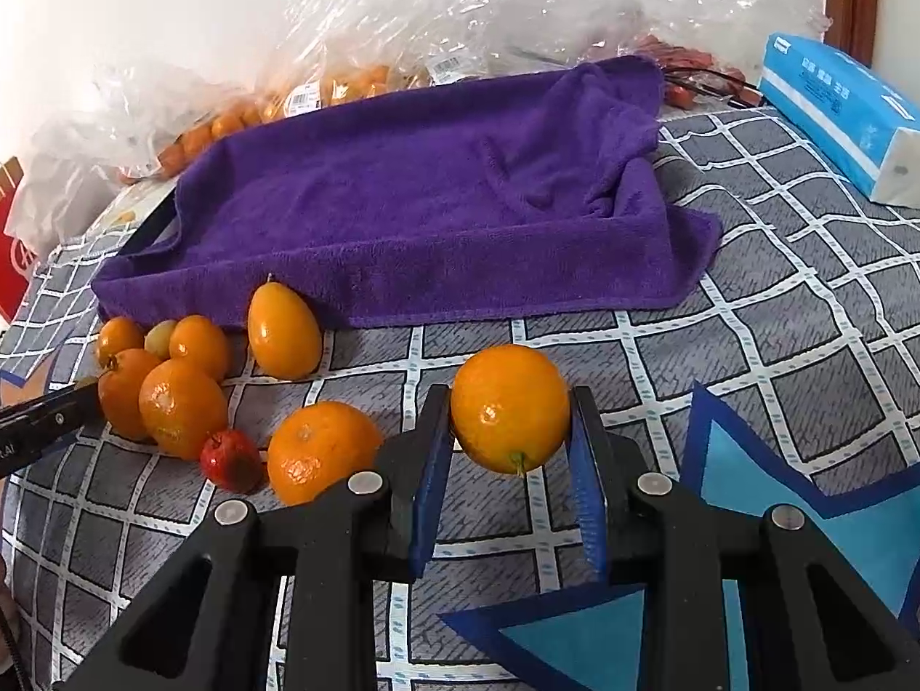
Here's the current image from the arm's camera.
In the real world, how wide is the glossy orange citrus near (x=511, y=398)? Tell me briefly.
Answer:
I'd put it at 2.8 centimeters.
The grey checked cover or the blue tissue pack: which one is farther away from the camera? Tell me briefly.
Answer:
The blue tissue pack is the farther one.
